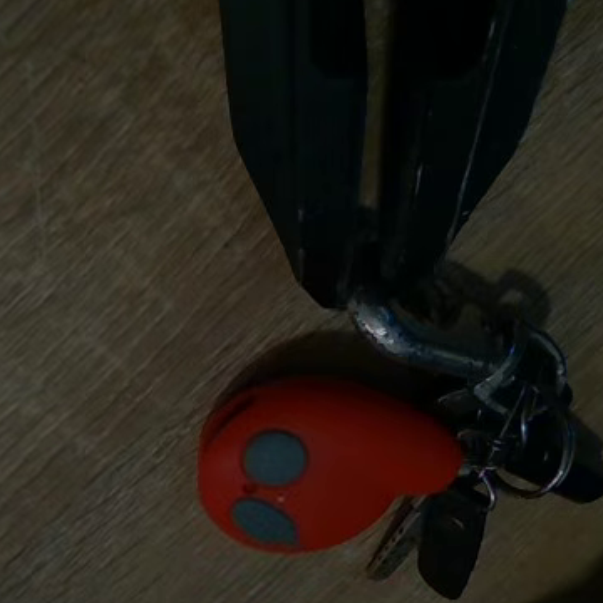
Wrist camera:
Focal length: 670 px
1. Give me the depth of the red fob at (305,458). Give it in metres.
0.121
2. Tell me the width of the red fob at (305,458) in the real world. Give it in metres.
0.043
